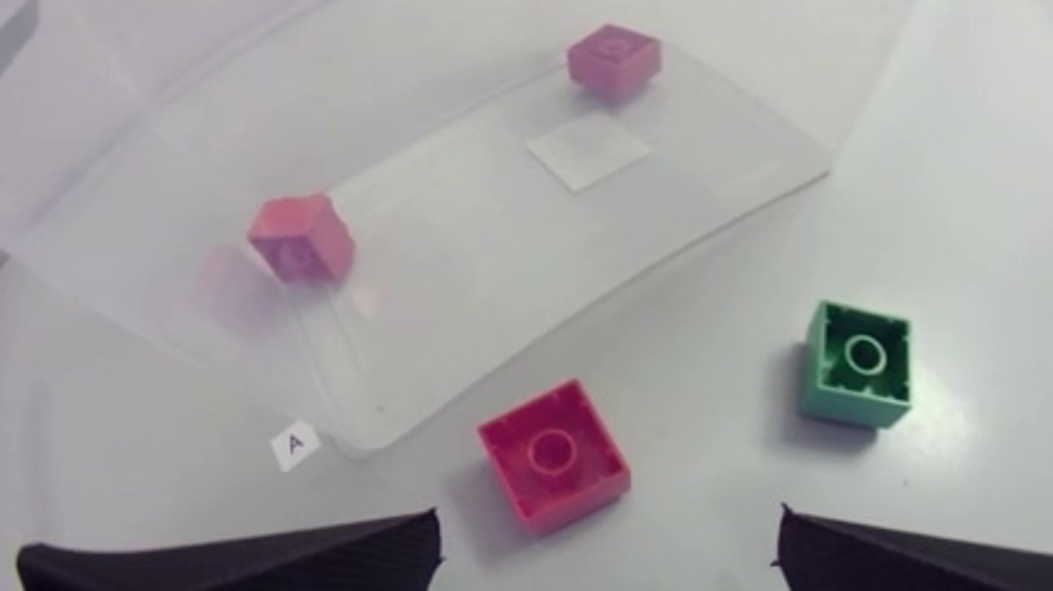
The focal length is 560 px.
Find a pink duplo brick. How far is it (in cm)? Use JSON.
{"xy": [557, 458], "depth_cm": 15.9}
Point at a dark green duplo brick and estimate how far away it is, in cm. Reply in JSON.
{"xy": [860, 343], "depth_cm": 16.0}
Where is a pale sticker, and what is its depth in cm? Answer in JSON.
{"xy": [296, 443], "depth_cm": 17.9}
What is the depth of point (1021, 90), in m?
0.255
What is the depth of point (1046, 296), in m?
0.188
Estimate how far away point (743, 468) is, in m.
0.168
